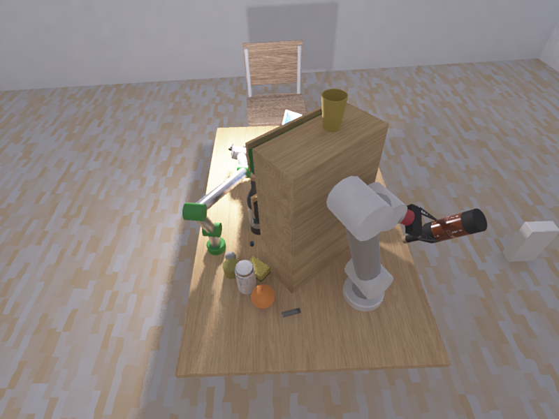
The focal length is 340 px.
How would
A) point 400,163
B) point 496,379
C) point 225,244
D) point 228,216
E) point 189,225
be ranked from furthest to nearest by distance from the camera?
point 400,163
point 189,225
point 496,379
point 228,216
point 225,244

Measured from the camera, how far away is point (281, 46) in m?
2.38

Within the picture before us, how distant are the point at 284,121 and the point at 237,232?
692 mm

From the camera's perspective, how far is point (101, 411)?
5.103ft

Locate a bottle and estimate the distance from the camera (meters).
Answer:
(452, 227), 1.114 meters

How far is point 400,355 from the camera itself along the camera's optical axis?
107.6 centimetres

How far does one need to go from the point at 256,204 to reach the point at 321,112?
0.37 metres

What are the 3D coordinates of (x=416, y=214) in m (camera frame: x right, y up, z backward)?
(0.460, -0.018, -1.136)

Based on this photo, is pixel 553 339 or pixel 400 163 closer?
pixel 553 339

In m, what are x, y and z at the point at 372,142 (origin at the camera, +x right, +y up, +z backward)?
(0.270, 0.197, -0.985)

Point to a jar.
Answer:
(245, 276)

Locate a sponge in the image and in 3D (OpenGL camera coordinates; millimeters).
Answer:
[260,268], at (-72, -223, -1272)

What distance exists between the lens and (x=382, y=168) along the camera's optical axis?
270.2cm

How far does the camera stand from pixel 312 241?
1.10m

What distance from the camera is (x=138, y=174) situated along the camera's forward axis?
2.72m

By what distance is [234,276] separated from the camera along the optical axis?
1.27 m

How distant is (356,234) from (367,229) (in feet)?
0.11

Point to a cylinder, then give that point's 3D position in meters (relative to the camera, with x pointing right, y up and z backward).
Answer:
(230, 268), at (-0.184, -0.220, -1.258)

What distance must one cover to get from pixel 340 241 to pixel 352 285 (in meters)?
0.16

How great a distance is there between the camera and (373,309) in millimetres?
1173

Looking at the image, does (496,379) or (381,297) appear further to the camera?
(496,379)
